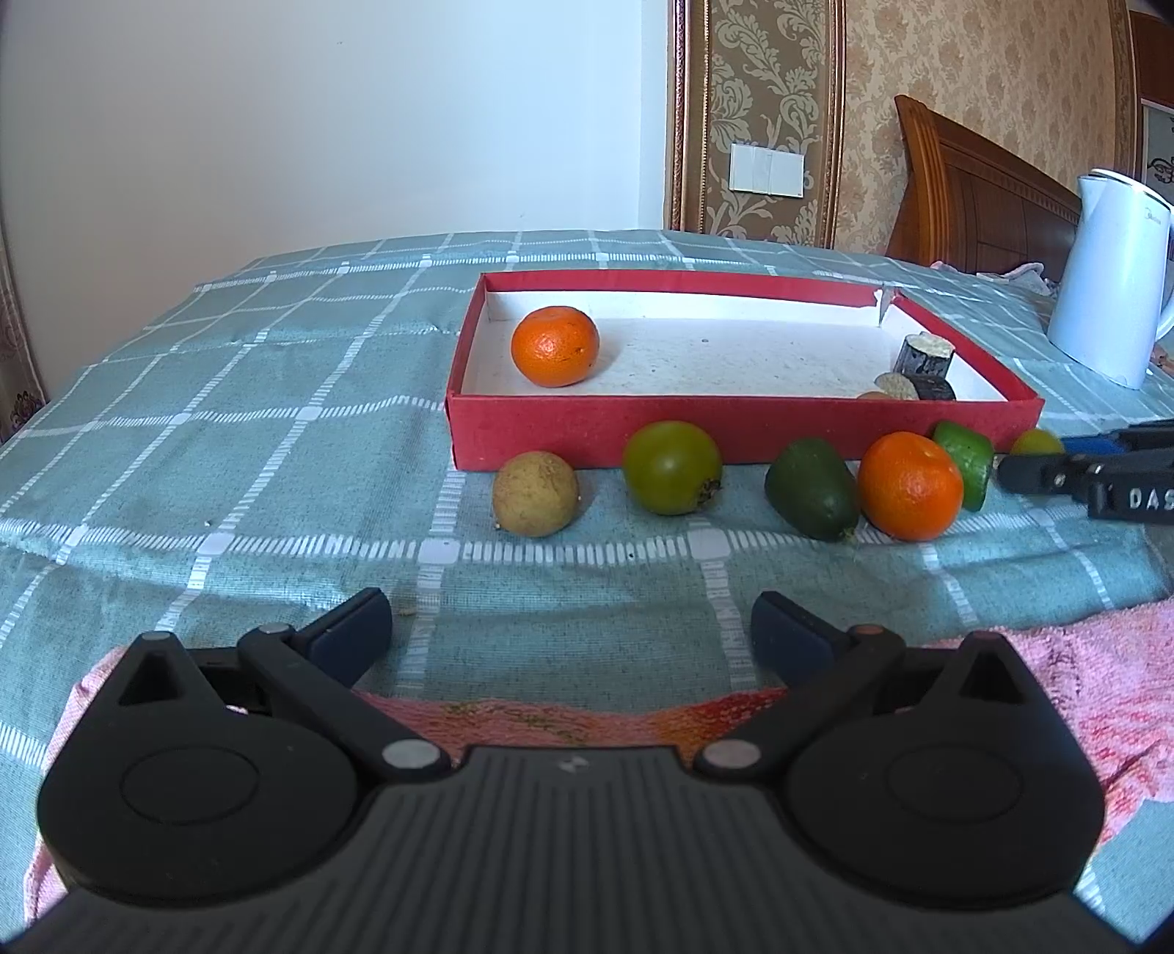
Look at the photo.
- In three-dimensional space, how far apart are the orange @ <910, 485> and the wooden headboard @ <976, 210>, in centimetres? Digits only.
= 138.6
- Grasp planning: width of the small brown round fruit @ <536, 488>, in centimetres? Digits only.
= 2.8
- At what distance from the camera does the orange @ <910, 485> appear, in centimetres? Digits only.
= 16.8
